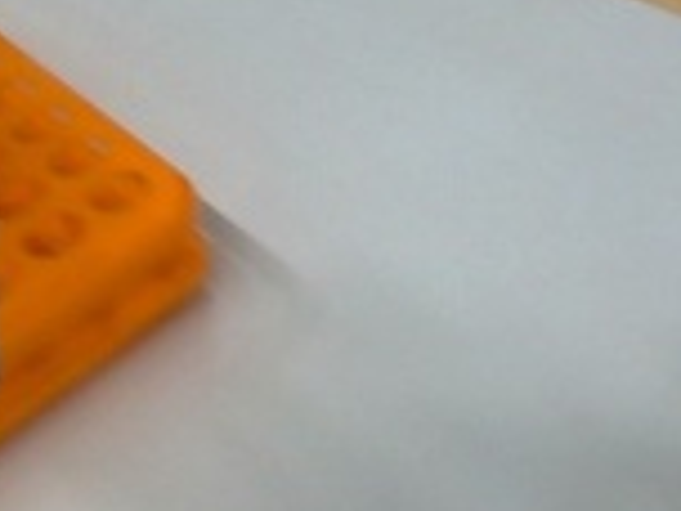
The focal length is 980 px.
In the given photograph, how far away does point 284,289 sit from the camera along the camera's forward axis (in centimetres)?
31.8

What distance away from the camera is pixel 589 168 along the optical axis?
338 mm

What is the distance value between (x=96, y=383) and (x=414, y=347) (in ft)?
0.318

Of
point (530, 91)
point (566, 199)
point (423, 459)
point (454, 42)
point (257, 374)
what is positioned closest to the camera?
point (423, 459)

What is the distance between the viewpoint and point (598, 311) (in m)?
0.299

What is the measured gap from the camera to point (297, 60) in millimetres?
395

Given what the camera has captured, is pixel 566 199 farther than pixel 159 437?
Yes

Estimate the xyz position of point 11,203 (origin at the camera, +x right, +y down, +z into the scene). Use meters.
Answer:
(-0.099, -0.016, 0.294)

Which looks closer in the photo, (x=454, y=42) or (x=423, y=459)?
(x=423, y=459)

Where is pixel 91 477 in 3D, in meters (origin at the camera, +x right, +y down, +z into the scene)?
(-0.070, 0.062, 0.280)

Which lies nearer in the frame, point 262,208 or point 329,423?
point 329,423

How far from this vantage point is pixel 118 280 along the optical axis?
27.4 centimetres

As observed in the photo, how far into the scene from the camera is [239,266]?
12.84 inches

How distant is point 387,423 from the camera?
282 mm

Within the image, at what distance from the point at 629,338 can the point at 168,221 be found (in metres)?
0.139

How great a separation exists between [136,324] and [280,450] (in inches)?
2.26

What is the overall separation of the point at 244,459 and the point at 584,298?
11.4cm

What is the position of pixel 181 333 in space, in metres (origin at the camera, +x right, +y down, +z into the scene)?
(-0.050, 0.024, 0.310)

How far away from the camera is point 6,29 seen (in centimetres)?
43.0

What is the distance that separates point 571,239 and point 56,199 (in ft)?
0.532

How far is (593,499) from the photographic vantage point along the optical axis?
261 millimetres

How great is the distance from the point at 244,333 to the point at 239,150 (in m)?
0.085

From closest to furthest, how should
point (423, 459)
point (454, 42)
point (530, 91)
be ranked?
point (423, 459) → point (530, 91) → point (454, 42)
